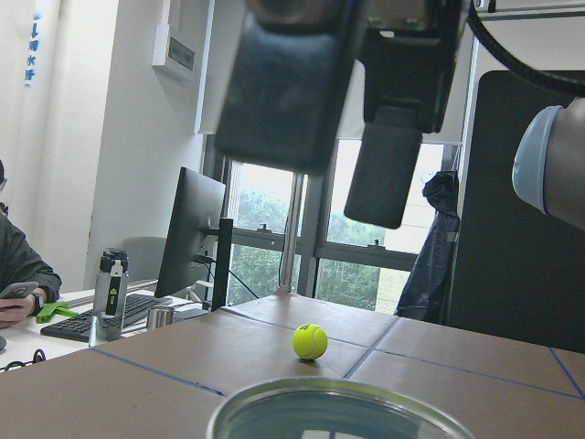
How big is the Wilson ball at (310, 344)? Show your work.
True size ≈ 6.4 cm
Opposite edges: (310, 324), (310, 359)
Size in the image = 359 − 324 = 35 px
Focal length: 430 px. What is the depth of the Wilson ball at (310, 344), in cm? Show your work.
Distance = focal length × true size / size in the image = 430 × 6.4 / 35 = 78.6 cm
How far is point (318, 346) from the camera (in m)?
0.78
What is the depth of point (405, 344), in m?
0.99
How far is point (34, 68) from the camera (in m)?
2.19
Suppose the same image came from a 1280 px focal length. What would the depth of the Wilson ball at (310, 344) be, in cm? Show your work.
Distance = focal length × true size / size in the image = 1280 × 6.4 / 35 = 234.1 cm
